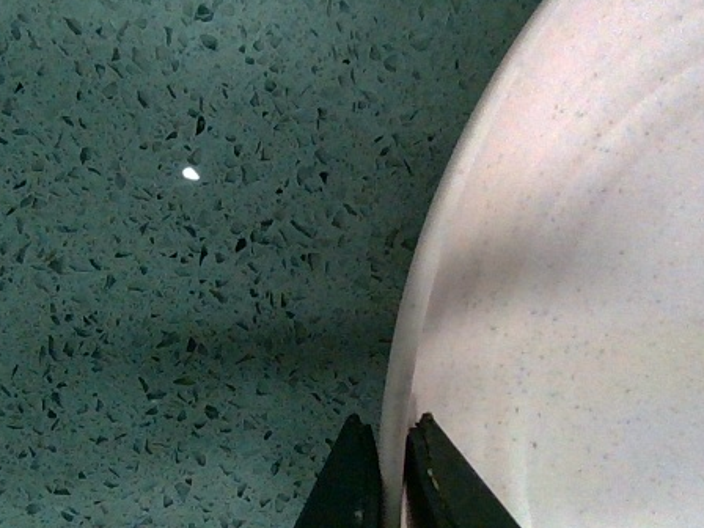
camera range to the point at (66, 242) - 0.10 m
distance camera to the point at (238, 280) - 0.11 m
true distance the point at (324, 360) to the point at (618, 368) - 0.06 m
